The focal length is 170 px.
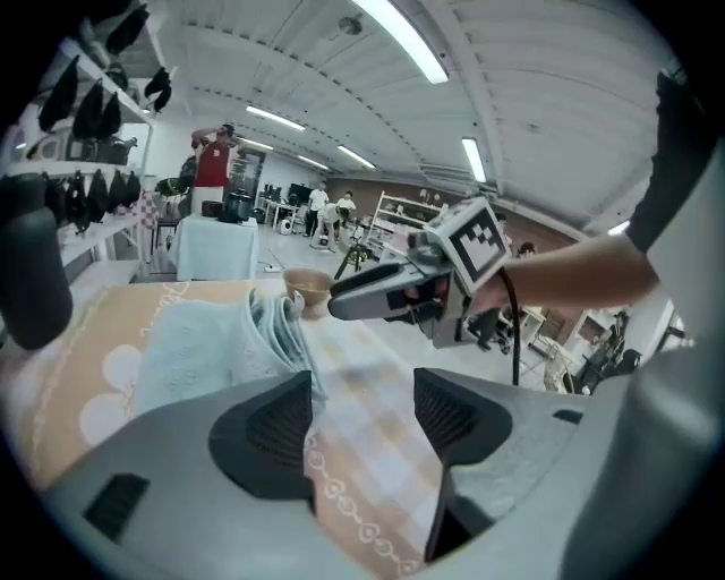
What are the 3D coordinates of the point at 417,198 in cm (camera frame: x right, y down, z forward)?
(140.3, -233.4, 411.2)

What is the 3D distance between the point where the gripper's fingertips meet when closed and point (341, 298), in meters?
0.081

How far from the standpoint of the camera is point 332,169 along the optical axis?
4.866 meters

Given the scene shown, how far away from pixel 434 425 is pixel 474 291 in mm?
121

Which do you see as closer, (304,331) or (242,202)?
(304,331)

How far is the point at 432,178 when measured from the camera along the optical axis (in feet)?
12.242

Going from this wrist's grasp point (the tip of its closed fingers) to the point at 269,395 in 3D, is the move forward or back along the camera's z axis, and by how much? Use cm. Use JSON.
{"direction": "back", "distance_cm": 5.5}

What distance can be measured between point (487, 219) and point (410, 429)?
9.63 inches

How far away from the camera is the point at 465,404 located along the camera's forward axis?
5.1 centimetres

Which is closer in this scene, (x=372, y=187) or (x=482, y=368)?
(x=482, y=368)

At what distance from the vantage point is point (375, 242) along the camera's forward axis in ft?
15.658

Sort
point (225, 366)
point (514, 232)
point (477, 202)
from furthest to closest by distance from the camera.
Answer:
1. point (514, 232)
2. point (225, 366)
3. point (477, 202)

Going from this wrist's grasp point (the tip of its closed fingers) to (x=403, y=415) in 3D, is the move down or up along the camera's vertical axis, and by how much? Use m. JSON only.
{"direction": "down", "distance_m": 0.109}

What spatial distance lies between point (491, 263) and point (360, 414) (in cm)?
21.4

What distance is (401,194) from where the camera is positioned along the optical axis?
4391 millimetres

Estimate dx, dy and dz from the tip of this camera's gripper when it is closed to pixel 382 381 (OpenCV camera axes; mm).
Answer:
(19, 83, 121)

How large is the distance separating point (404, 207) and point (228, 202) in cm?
412.2

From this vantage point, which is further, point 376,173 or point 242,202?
point 376,173

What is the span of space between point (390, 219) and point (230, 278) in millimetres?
4228

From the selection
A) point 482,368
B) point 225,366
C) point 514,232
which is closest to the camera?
point 225,366

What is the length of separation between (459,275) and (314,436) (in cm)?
20.7

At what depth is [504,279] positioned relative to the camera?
0.154 m

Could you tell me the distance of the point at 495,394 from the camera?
48 millimetres

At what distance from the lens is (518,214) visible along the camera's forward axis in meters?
2.887

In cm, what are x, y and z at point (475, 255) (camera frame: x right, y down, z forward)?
(10.0, -2.9, 13.8)

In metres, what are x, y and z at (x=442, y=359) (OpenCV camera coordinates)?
(0.854, 0.790, 1.696)

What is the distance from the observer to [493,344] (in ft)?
7.601
